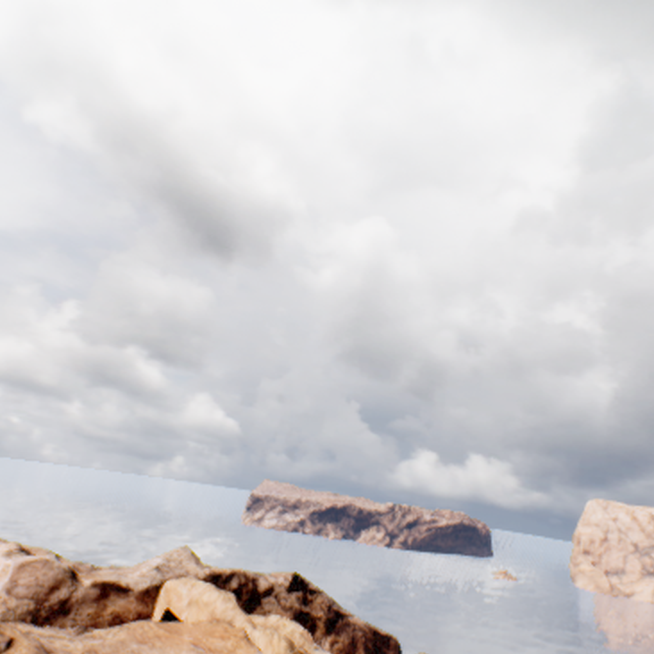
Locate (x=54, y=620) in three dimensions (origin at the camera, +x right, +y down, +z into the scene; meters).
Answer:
(-24.22, 26.48, 54.23)

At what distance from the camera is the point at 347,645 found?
7442 centimetres

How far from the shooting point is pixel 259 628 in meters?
55.5

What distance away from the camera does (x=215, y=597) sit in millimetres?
55890

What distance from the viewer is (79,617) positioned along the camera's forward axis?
182 ft

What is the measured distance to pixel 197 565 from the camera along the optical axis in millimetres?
69082

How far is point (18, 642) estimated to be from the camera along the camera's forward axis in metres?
34.9

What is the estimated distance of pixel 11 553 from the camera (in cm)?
5968

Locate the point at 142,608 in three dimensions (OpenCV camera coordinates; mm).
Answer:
(-17994, 27909, 59203)

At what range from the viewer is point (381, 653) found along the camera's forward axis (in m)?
77.6

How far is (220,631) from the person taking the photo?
159 ft
